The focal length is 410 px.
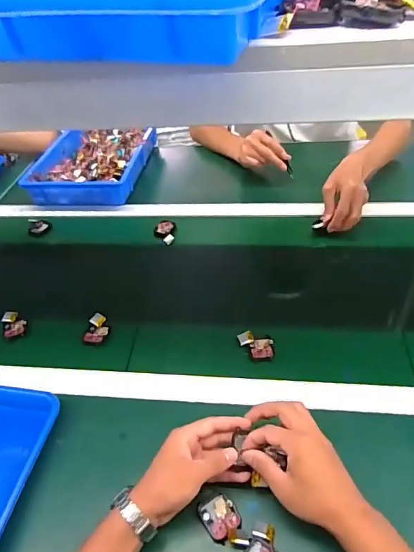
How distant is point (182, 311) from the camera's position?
640mm

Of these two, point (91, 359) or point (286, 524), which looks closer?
point (286, 524)

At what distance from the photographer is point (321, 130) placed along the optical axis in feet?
3.61

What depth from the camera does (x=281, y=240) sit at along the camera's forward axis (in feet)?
2.78

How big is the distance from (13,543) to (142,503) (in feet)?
0.58

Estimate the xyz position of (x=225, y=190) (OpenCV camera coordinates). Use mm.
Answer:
(45, -208, 1010)

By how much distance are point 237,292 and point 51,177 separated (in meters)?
0.49

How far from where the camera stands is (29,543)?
1.522ft

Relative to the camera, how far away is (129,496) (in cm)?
41.1

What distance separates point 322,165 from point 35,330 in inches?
32.68

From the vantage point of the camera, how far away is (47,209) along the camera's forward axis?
3.061 ft

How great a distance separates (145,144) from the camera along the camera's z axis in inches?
39.16

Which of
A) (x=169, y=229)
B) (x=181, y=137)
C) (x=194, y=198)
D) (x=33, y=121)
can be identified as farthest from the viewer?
(x=181, y=137)

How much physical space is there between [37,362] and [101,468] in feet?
0.67

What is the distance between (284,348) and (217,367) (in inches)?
4.05

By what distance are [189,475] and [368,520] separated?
17.3 cm

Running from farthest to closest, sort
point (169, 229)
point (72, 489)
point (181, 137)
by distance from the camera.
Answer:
point (181, 137) → point (169, 229) → point (72, 489)

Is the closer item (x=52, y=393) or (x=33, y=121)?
(x=33, y=121)

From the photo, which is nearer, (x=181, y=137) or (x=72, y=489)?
(x=72, y=489)

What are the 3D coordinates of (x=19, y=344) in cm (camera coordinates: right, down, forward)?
(-30.2, 10.9, 65.6)

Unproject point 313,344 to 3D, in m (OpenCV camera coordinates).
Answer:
(0.160, 0.102, 0.613)

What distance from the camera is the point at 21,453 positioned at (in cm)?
54.8

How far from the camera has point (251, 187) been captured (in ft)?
3.34
